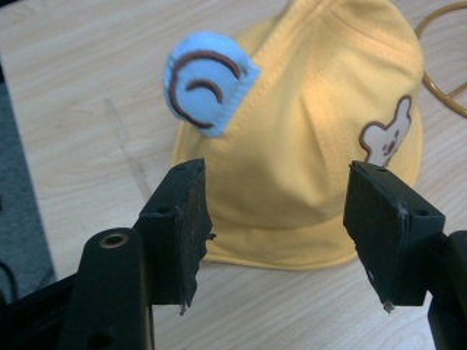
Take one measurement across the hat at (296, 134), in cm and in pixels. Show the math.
True size: about 20.1 cm
Opposite edges: (177, 134), (422, 134)
Size in the image = 422 - 177 = 245 px
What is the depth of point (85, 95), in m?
0.30
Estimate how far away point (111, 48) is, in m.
0.32
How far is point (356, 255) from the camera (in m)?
0.22
